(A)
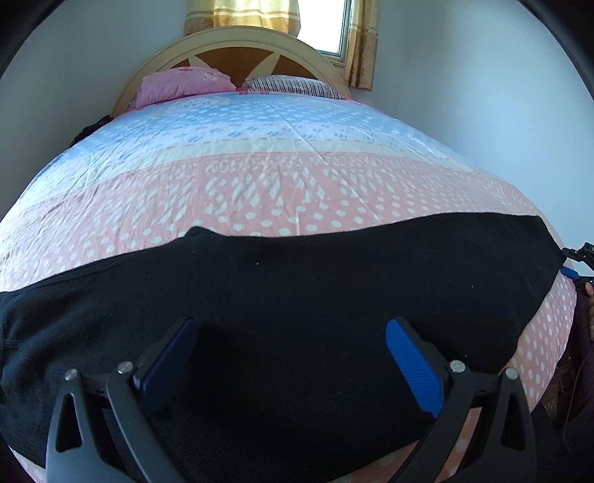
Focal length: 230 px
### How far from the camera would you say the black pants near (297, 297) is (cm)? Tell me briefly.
About 12.5 centimeters.

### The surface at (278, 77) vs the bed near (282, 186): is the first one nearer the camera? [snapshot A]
No

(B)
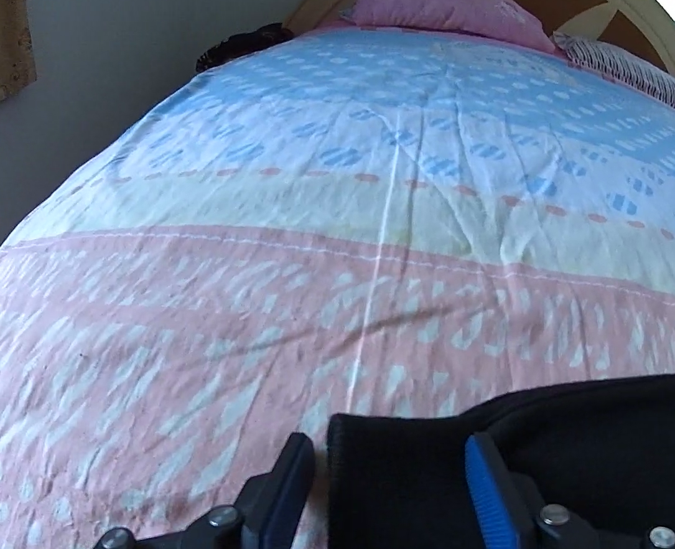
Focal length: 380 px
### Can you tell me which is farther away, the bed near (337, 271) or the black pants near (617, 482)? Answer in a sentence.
The bed lies farther out.

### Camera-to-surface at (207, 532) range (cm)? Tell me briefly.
Roughly 6.0 centimeters.

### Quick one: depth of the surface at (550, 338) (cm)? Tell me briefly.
About 14.7 centimeters from the camera.

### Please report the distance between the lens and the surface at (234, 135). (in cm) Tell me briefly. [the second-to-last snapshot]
Approximately 37.7 centimeters.

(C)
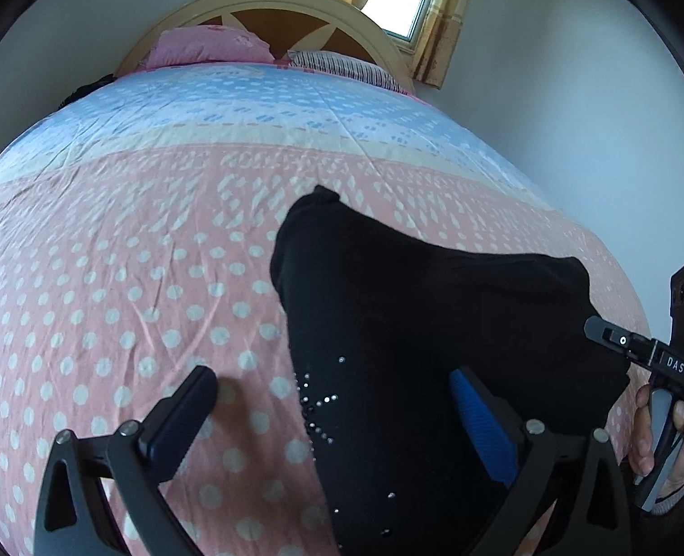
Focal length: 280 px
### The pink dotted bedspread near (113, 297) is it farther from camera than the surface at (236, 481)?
Yes

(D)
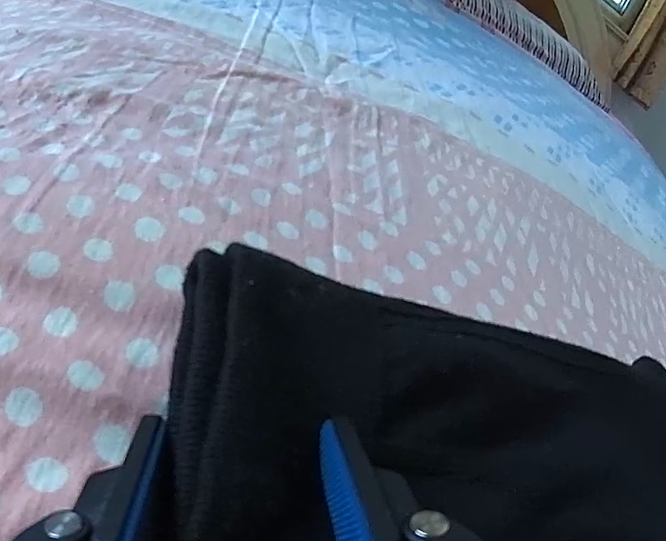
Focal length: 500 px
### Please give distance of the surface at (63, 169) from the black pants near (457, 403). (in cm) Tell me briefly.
roughly 15.7 centimeters

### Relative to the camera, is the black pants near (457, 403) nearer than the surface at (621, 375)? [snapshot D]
Yes

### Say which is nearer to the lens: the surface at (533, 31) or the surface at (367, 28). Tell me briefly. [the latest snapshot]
The surface at (367, 28).

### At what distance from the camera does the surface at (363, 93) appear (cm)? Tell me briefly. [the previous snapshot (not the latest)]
80.0 centimeters, roughly.

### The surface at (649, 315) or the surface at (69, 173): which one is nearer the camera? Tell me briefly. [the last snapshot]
Going with the surface at (69, 173).

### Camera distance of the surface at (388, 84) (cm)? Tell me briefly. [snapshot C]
120.9 centimeters or so.

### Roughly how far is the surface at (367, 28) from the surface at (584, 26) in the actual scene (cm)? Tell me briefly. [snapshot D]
~163.2 centimeters

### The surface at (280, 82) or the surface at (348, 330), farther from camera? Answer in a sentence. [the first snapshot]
I'd go with the surface at (280, 82).

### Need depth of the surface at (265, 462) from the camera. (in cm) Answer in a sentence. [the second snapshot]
It's about 11.2 centimeters away.

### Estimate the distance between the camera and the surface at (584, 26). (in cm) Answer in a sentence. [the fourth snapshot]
I'd estimate 161.9 centimeters.

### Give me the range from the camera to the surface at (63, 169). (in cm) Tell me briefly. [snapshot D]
Depth: 15.9 centimeters.

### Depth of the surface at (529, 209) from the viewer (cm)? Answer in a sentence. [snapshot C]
Its depth is about 42.8 centimeters.

